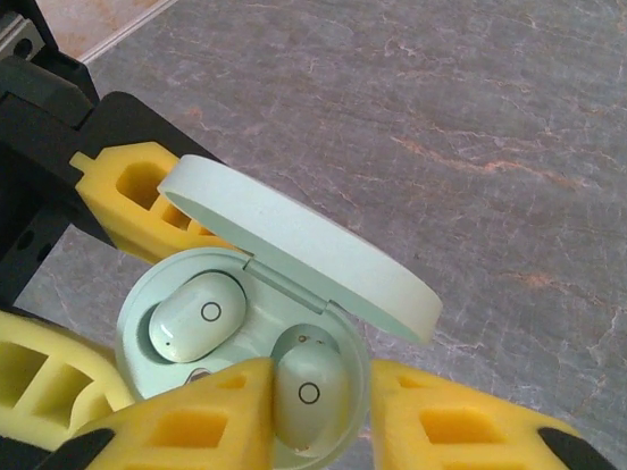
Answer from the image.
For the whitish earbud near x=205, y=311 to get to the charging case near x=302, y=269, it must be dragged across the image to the right.
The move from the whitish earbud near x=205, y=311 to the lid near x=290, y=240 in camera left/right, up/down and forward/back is 0.8in to the right, 0.7in up and 0.9in back.
